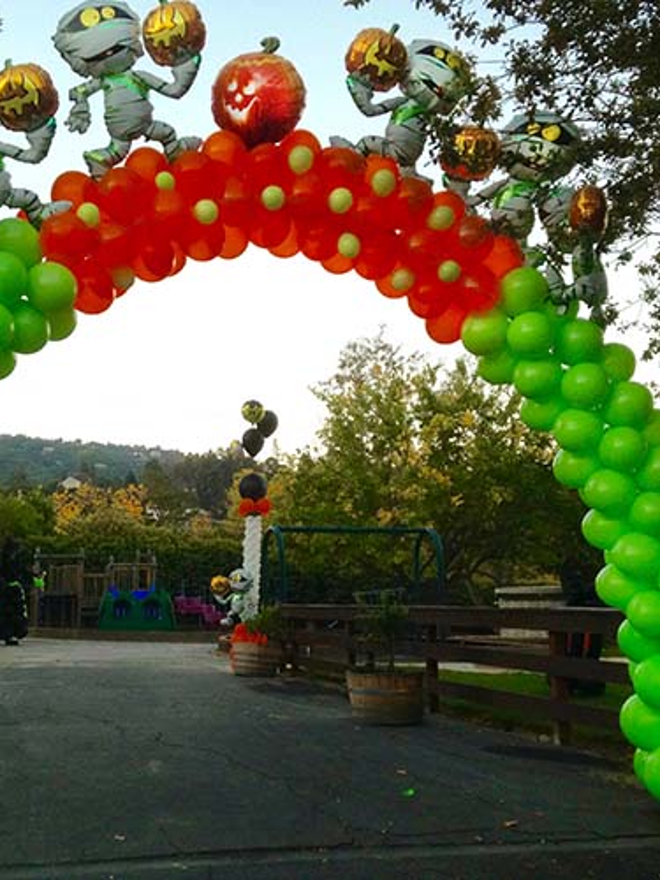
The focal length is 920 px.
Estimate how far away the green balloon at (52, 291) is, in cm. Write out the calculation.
Edges: (49, 261), (49, 315)
Physical size ≈ 32.3 cm
Apparent size = 315 − 261 = 54 px
Depth = focal length × physical size / apparent size = 920 × 32.3 / 54 = 550.3 cm
